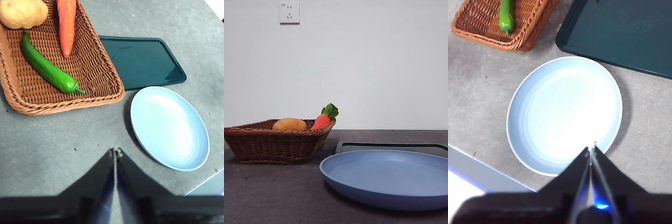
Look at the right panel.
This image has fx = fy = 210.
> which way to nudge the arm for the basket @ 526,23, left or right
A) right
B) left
B
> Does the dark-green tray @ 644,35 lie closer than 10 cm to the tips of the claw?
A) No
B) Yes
A
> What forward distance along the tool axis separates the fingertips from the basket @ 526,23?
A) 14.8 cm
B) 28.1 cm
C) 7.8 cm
B
